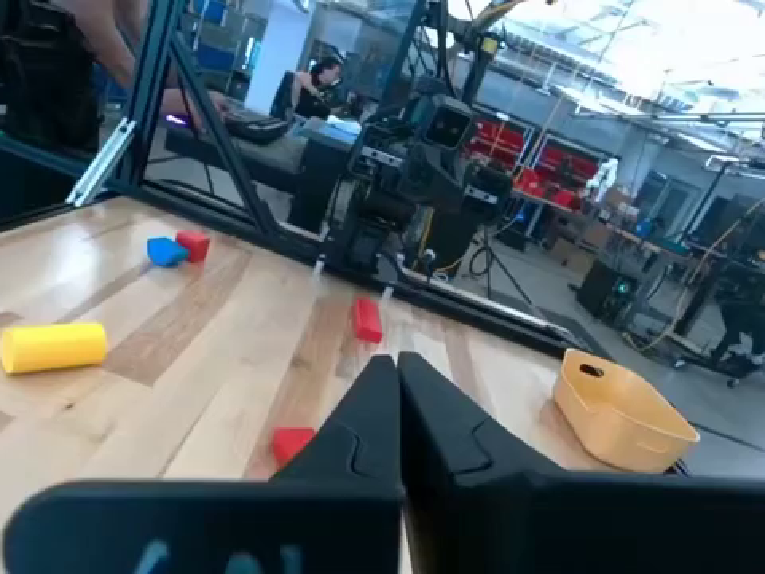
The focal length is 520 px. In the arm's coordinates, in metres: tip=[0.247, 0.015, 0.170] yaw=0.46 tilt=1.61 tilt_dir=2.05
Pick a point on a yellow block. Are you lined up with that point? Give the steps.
Yellow block: at (47, 348)
Spot straight below the gripper: below the image
Offset right in the image ≈ -0.164 m
Offset up in the image ≈ 0.218 m
Image right, in the arm's axes = (cos(yaw), sin(yaw)) = (cos(0.46), sin(0.46)) = (0.896, 0.444)
Image up, in the arm's axes = (-sin(yaw), cos(yaw)) = (-0.444, 0.896)
Move = offset right · image right + offset up · image up = -0.164 · (0.896, 0.444) + 0.218 · (-0.444, 0.896) = (-0.244, 0.123) m
Goal = tip + move = (0.247, 0.015) + (-0.244, 0.123) = (0.003, 0.138) m
Length of the move = √((-0.244)² + 0.123²) = 0.273 m
Lined up (within 0.02 m)? 0.273 ≥ 0.02, so no
